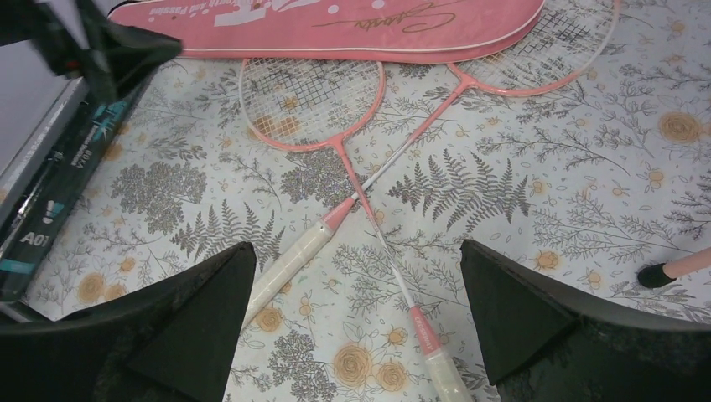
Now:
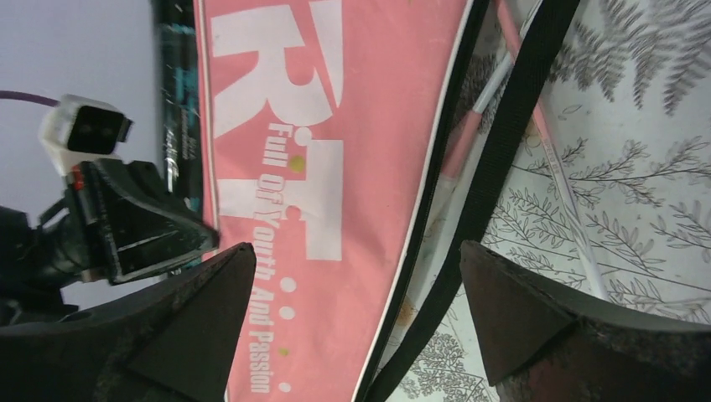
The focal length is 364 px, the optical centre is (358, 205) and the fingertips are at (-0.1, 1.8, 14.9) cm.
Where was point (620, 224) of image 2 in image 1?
[411, 267]
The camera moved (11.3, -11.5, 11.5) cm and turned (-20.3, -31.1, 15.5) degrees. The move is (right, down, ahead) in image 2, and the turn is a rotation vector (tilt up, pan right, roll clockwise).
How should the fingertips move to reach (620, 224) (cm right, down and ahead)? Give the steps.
Match in image 1: (411, 267)
Lens distortion: small
With the camera's turn undone = (411, 267) rotated by (20.3, 31.1, -15.5) degrees = (659, 78)
Disparity in y = 78 - 224 = -146 px
Pixels from centre = 78 - 205 = -127 px
Depth = (focal length * move down - pixels from centre * move ahead) / disparity = (364 * (-11.5) - (-127) * 11.5) / (-146) = (-4186 - (-1460.5)) / (-146) = -2725.5 / (-146) = 18.7 cm
Right of the camera = (x - centre x) * depth / focal length = (620 - 358) * 18.7 / 364 = 13.5 cm
Down from the camera = (y - centre y) * depth / focal length = (224 - 205) * 18.7 / 364 = 1.0 cm
Offset = (right, down, depth) - fingertips = (13.5, 1.0, 18.7) - (-0.1, 1.8, 14.9) = (13.6, -0.8, 3.8) cm
Between the fingers? no
